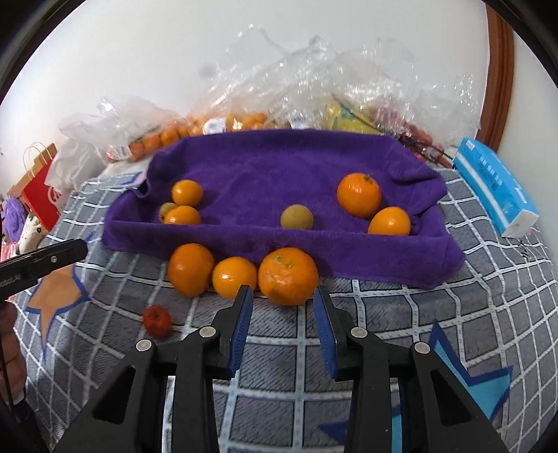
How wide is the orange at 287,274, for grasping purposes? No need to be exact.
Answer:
Something like 4 centimetres.
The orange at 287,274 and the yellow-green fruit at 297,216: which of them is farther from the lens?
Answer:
It's the yellow-green fruit.
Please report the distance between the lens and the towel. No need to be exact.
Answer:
It's 26 centimetres away.
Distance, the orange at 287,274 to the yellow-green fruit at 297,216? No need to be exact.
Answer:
About 6 centimetres apart.
